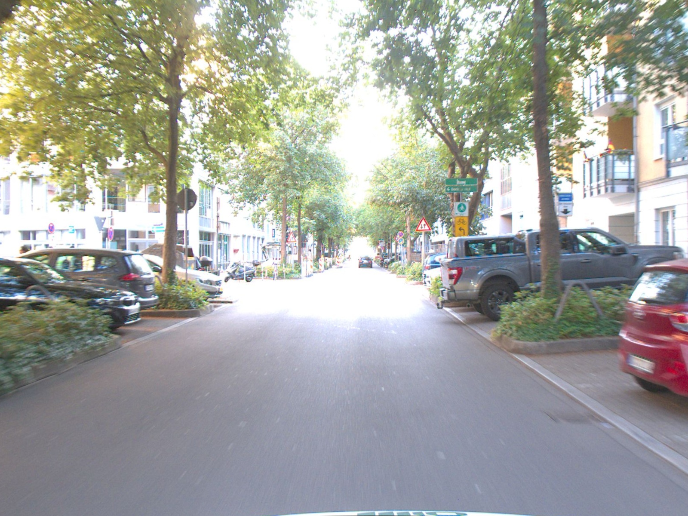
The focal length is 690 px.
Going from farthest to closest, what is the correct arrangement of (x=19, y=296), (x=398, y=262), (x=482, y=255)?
(x=398, y=262)
(x=482, y=255)
(x=19, y=296)

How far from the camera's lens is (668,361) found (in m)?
6.56

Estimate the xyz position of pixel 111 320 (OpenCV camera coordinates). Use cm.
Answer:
(-401, 102, 1218)

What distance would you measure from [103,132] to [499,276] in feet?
39.2

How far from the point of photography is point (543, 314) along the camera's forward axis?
11.3m

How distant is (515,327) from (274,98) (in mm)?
13182

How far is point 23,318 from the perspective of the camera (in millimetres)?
11131

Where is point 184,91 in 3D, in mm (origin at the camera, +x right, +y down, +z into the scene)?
(-4920, -4906, 21653)

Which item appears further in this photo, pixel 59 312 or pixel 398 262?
pixel 398 262

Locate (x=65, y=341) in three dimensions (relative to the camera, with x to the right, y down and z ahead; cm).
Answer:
(-404, 116, 1029)

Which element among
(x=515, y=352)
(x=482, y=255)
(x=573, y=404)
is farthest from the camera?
(x=482, y=255)

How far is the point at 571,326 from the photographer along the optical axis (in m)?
11.1

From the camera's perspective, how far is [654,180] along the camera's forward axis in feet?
69.1

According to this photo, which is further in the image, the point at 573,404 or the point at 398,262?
the point at 398,262

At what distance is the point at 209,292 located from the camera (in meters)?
19.2

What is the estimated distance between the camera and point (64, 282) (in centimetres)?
1415

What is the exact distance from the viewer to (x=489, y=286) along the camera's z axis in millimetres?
16319

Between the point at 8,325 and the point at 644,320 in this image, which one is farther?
the point at 8,325

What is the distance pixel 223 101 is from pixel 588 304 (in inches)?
571

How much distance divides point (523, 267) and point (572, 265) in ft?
3.67

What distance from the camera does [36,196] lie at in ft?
154

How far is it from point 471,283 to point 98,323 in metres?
8.17

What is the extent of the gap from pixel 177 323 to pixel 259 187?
28.4 meters
